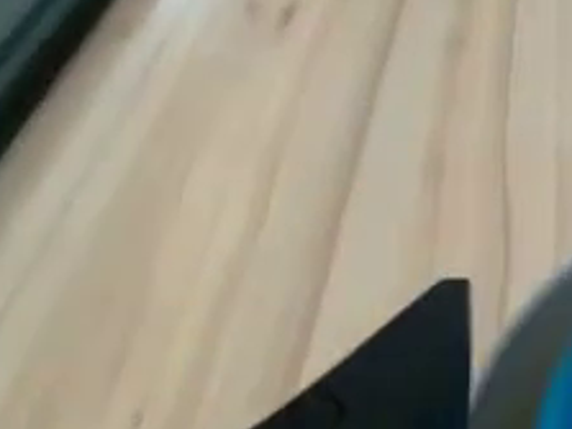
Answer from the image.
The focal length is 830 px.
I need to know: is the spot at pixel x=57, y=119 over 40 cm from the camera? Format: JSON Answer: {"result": false}
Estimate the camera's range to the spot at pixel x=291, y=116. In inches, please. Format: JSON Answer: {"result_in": 12.6}
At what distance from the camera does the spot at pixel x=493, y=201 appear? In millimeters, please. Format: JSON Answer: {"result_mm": 270}
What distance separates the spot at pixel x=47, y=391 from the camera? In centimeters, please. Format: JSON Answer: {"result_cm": 25.3}
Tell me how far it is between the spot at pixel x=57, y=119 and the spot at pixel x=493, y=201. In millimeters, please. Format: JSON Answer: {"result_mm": 172}
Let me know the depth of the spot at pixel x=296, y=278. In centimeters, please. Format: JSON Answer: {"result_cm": 26.4}
